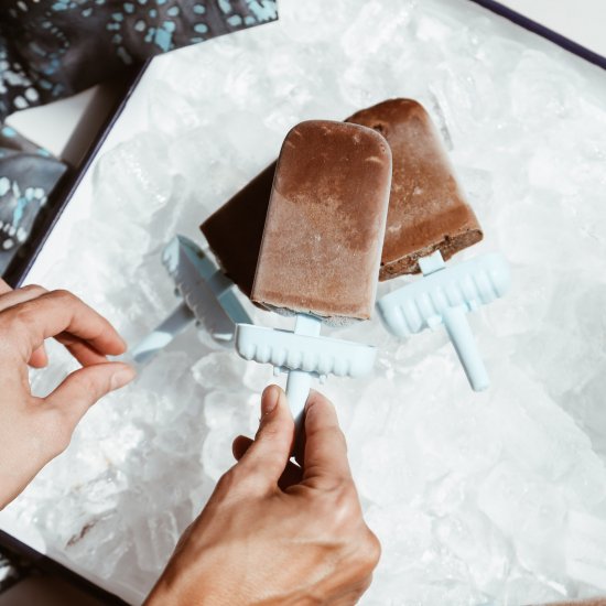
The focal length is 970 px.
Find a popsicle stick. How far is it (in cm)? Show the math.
Location: (300, 376)
Opposite edges: (298, 432), (309, 315)
Size in pixels = sqrt((309 - 298)^2 + (432 - 315)^2) = 118 px
True size ≈ 5.7 cm
Distance from the camera = focal length * true size / size in pixels = 970 * 5.7 / 118 = 46.9 cm
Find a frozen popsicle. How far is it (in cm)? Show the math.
Location: (320, 250)
Opposite edges: (295, 415), (342, 122)
Size in pixels = sqrt((342 - 295)^2 + (415 - 122)^2) = 297 px
True size ≈ 13.9 cm
Distance from the camera = focal length * true size / size in pixels = 970 * 13.9 / 297 = 45.4 cm
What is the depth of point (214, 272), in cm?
54.3
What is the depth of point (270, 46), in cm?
64.0
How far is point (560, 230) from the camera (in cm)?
60.6
